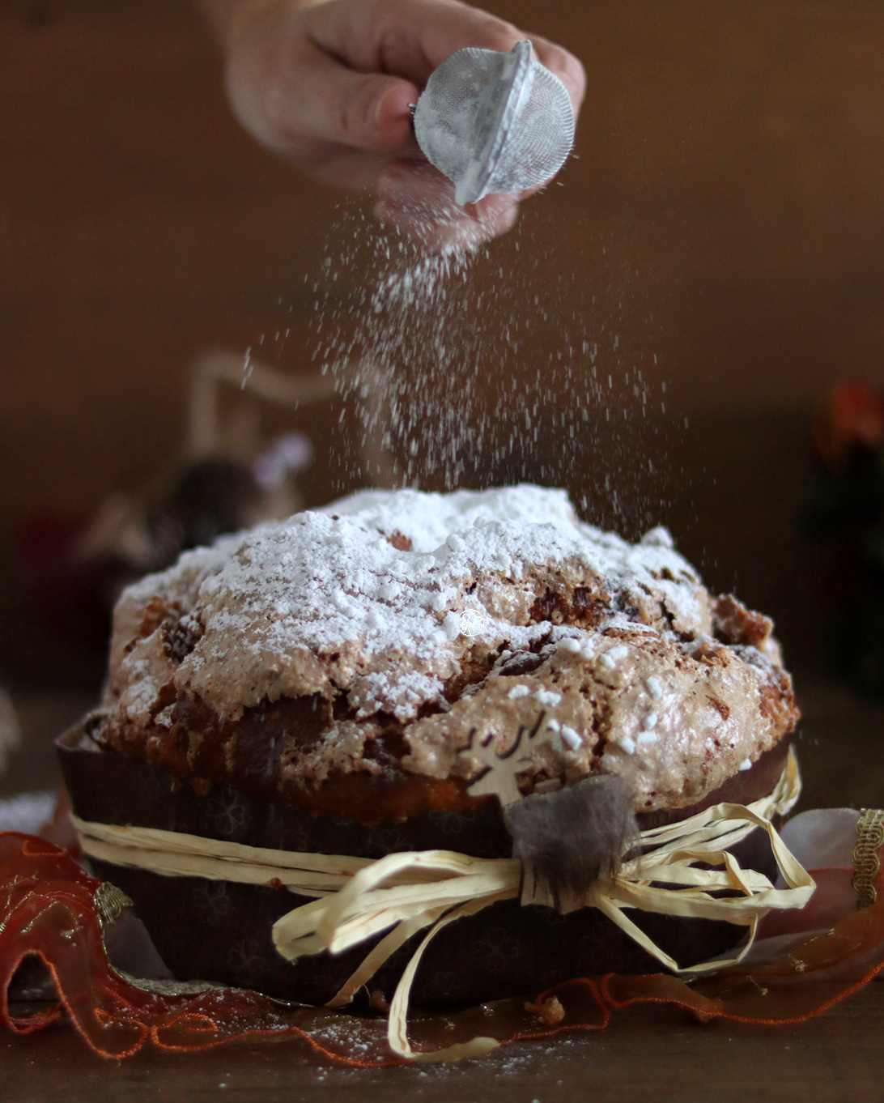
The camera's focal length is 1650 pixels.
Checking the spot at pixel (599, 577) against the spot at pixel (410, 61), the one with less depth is the spot at pixel (599, 577).
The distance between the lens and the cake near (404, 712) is 0.456 m.
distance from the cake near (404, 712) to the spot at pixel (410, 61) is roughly 0.273 m
